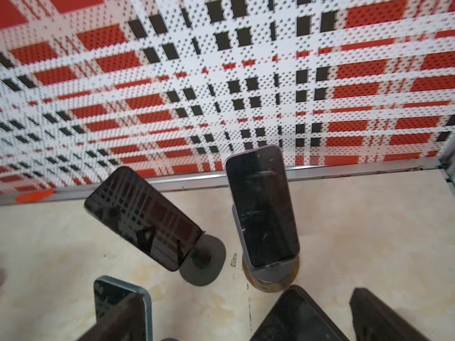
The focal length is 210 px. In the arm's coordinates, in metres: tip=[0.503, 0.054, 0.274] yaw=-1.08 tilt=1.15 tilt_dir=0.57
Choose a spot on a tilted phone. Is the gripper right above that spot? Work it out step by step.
Tilted phone: pixel (296, 338)
Going straight down, the gripper lands at: (271, 340)
Error right in the image ≈ 0.021 m
Error up in the image ≈ 0.000 m
Image right, in the arm's axes = (cos(yaw), sin(yaw)) = (cos(-1.08), sin(-1.08)) = (0.471, -0.882)
Image up, in the arm's axes = (-sin(yaw), cos(yaw)) = (0.882, 0.471)
Move = error right × image right + error up × image up = 0.021 × (0.471, -0.882) + 0.000 × (0.882, 0.471) = (0.010, -0.019) m
Goal = tip + move = (0.503, 0.054) + (0.010, -0.019) = (0.513, 0.035) m
Distance to move = √(0.010² + (-0.019)²) = 0.021 m
Lined up (within 0.02 m)? 0.021 ≥ 0.02, so no
